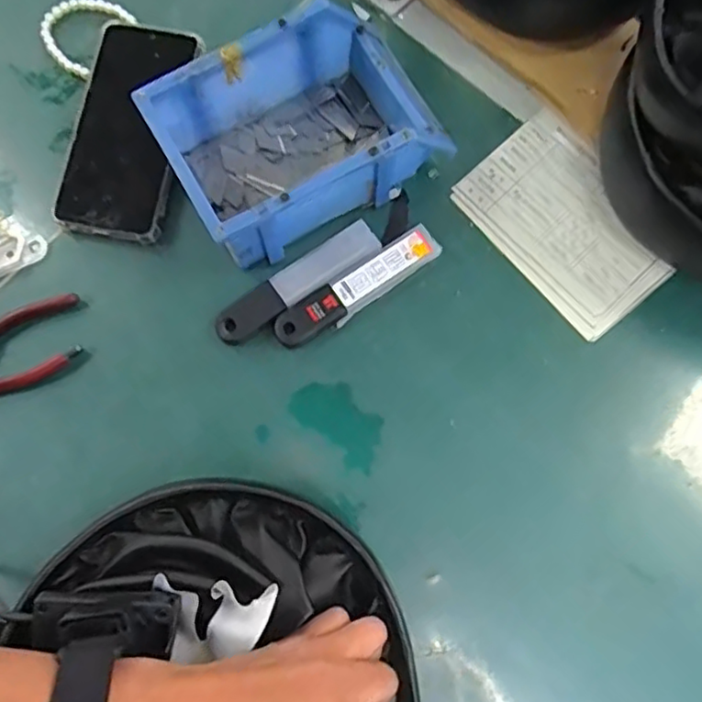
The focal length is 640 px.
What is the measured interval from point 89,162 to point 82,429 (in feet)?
0.650

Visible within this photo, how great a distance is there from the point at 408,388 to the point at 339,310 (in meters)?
0.072

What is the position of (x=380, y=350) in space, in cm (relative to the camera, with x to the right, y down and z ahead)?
(2.0, 0.0, 45.1)

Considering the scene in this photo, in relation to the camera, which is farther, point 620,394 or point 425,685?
point 620,394

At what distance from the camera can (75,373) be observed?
45.0 cm

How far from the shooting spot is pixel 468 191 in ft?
1.578

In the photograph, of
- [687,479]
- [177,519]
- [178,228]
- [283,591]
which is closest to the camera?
[283,591]

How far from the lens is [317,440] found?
437 mm

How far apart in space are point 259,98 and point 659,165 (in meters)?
0.277

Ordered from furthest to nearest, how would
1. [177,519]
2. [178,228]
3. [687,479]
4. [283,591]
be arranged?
[178,228]
[687,479]
[177,519]
[283,591]

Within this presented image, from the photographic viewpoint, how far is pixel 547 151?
48.8 centimetres

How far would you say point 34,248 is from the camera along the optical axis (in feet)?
1.551

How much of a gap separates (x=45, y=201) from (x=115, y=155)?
62 mm

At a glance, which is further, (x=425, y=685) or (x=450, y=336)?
(x=450, y=336)

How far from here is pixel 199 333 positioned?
1.481 feet

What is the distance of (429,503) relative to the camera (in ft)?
1.392

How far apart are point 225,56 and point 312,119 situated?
0.087m

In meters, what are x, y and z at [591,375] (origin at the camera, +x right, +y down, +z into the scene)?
(0.165, 0.017, 0.443)

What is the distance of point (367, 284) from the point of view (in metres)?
0.453

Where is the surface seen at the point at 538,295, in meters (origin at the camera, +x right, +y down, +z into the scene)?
(0.134, -0.040, 0.464)

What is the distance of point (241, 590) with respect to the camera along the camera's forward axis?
337mm

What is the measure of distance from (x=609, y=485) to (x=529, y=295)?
14.1 centimetres

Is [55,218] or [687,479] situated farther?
[55,218]
